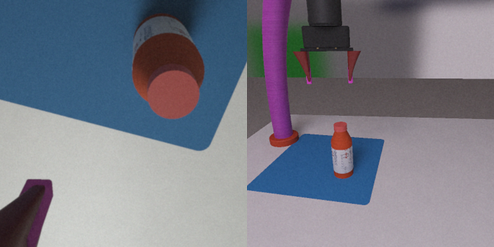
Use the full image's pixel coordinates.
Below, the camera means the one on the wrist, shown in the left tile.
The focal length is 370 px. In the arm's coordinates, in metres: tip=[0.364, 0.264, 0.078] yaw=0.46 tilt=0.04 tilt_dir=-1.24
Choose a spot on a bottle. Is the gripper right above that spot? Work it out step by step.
Bottle: pixel (166, 66)
Where the gripper would land: (149, 95)
Offset right in the picture ~ 0.009 m
Offset up in the picture ~ 0.014 m
Picture right, in the arm's axes = (cos(yaw), sin(yaw)) = (cos(0.46), sin(0.46)) = (0.896, 0.444)
Picture up, in the arm's axes = (-sin(yaw), cos(yaw)) = (-0.444, 0.896)
Move = offset right * picture right + offset up * picture up = 0.009 * (0.896, 0.444) + 0.014 * (-0.444, 0.896) = (0.002, 0.017) m
Target = tip + move = (0.364, 0.264) + (0.002, 0.017) = (0.366, 0.281) m
Length of the move = sqrt(0.002**2 + 0.017**2) = 0.017 m
Lined up (within 0.02 m)? 0.017 < 0.02, so yes
